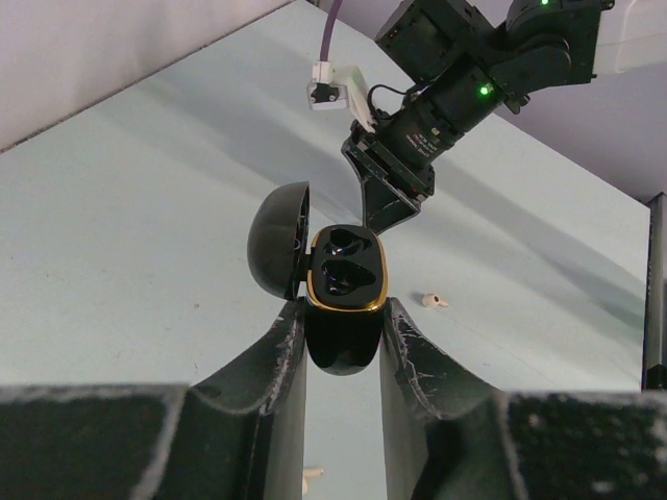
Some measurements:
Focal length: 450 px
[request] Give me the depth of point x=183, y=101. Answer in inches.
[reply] 22.1 inches
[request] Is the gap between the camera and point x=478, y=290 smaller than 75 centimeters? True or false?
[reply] True
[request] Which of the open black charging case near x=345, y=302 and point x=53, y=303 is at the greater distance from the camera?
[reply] Point x=53, y=303
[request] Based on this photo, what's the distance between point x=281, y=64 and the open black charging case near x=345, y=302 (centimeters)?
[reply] 61.8 centimeters
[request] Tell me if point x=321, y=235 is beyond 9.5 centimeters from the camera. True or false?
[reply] True
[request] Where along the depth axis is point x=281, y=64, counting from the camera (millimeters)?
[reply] 661 millimeters
